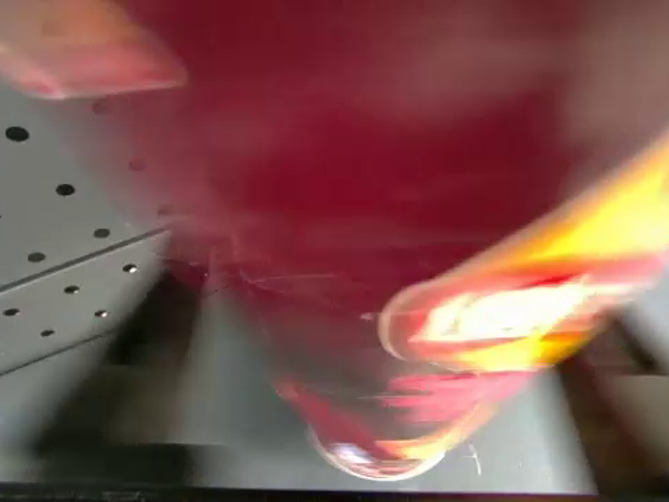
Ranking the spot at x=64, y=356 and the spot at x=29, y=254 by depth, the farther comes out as the spot at x=64, y=356.
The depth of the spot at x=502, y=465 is 17.2 cm.
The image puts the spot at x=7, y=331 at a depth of 19.1 cm.
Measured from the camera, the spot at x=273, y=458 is 17.7 cm away.
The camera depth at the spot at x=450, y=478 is 17.3 cm.
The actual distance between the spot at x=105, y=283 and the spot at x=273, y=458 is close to 10.1 cm.
